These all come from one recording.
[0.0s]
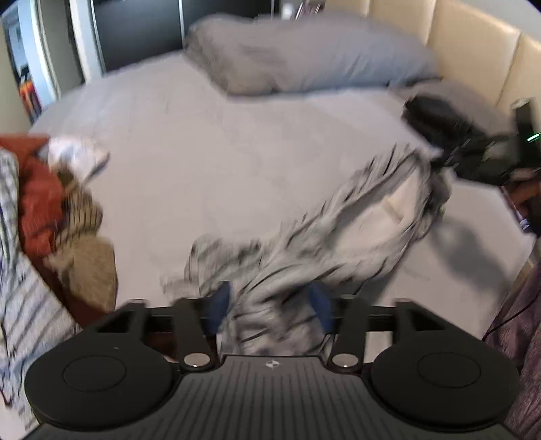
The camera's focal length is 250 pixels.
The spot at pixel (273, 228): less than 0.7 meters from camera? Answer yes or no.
Yes.
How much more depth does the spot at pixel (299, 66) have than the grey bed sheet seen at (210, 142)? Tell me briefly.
By about 0.149 meters.
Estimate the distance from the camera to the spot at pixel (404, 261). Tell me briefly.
Roughly 0.335 meters.
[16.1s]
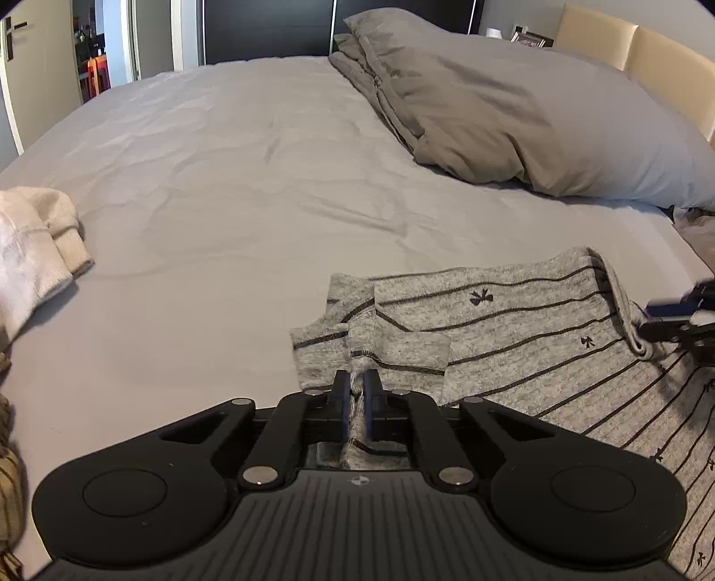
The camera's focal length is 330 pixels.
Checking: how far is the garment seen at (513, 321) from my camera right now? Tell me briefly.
Looks like 0.229 meters.
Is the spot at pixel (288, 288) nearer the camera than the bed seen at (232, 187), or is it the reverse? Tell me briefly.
The spot at pixel (288, 288).
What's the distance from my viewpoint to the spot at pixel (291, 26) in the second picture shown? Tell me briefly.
1.482 meters from the camera.
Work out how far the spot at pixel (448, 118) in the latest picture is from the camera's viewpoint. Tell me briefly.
Somewhere near 0.377 meters.
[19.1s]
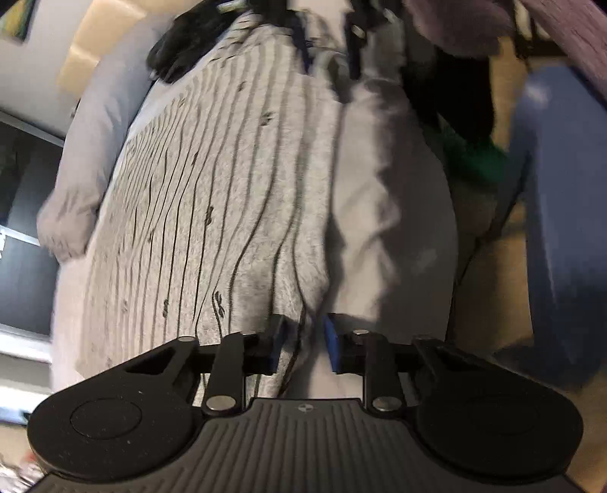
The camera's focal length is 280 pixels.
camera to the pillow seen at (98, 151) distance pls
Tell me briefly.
0.629 meters or so.
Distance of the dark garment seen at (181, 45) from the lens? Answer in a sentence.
It's 0.420 meters away.
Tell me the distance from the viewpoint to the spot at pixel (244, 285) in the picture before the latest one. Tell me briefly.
About 0.236 meters.
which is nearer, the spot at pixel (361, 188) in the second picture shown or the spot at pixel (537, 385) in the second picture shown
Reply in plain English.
Going with the spot at pixel (537, 385) in the second picture shown.
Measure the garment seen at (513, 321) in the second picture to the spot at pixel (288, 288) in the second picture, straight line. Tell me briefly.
Just about 0.168 meters.
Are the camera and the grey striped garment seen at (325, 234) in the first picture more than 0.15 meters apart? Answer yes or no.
Yes.
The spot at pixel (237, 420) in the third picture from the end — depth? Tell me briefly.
Estimated at 0.040 meters.
